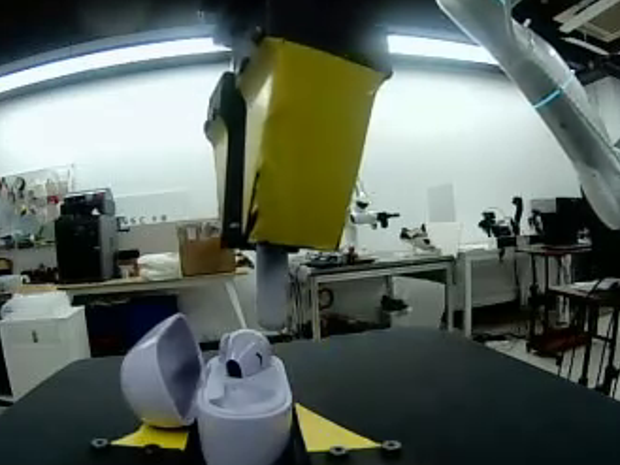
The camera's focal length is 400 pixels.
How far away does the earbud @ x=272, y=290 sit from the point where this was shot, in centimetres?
8.4
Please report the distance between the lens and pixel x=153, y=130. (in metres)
3.017
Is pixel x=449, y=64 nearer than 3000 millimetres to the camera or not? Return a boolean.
False
